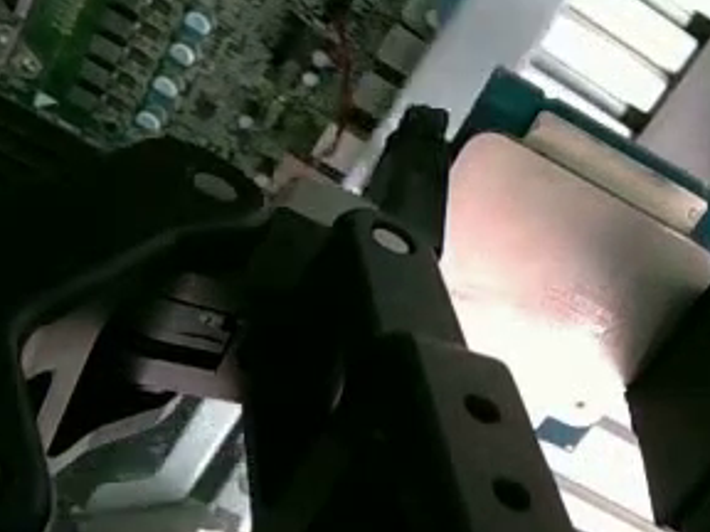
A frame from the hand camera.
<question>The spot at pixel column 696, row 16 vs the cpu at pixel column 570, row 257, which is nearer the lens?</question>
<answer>The cpu at pixel column 570, row 257</answer>
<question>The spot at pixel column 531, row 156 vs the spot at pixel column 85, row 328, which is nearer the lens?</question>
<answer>The spot at pixel column 85, row 328</answer>
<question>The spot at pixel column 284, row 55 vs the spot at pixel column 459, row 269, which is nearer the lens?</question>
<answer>The spot at pixel column 459, row 269</answer>
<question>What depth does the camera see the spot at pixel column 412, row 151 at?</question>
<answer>0.135 metres</answer>
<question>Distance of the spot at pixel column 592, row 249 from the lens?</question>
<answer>0.139 metres</answer>
